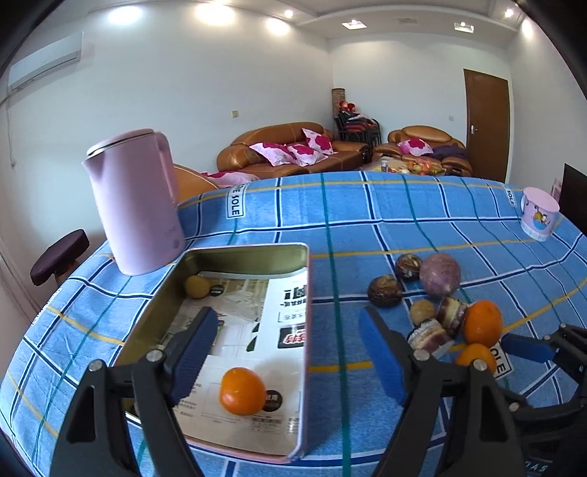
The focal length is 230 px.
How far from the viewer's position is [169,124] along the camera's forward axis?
1729mm

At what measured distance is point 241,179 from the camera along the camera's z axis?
134.3 centimetres

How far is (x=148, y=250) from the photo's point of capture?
29.4cm

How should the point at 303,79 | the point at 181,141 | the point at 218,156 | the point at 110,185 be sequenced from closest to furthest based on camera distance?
the point at 110,185
the point at 181,141
the point at 218,156
the point at 303,79

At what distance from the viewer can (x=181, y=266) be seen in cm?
23.7

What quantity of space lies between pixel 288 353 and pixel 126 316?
0.211 metres

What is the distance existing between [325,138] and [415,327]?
3.196 meters

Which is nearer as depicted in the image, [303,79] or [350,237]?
[350,237]

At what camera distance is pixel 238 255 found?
0.823 ft

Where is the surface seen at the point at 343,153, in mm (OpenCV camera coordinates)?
(770, -1332, 2792)

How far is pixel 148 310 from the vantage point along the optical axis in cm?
17.5

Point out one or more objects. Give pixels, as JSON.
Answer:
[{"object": "tin", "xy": [303, 280]}]

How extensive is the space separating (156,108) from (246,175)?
1.311m

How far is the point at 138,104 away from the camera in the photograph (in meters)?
1.392

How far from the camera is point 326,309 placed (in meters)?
0.215

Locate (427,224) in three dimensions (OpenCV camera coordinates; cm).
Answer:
(23.6, -4.5, 32.4)

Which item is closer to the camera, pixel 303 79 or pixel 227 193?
pixel 227 193

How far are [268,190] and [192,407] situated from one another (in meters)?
0.338
